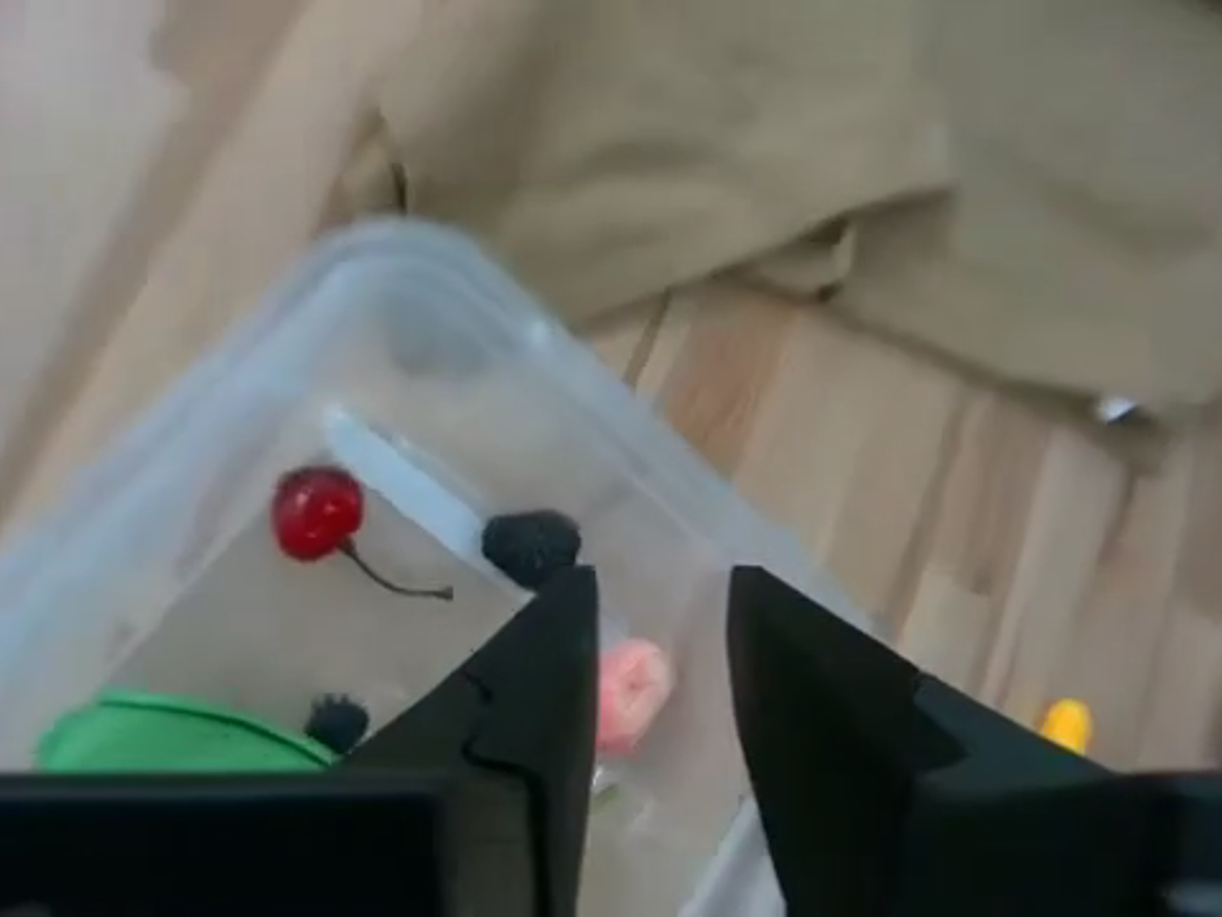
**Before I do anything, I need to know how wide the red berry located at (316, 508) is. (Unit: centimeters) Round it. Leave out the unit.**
2

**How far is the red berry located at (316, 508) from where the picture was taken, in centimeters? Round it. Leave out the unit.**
20

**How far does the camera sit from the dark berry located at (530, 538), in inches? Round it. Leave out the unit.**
9

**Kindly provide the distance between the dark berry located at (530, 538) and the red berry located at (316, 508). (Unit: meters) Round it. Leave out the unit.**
0.06

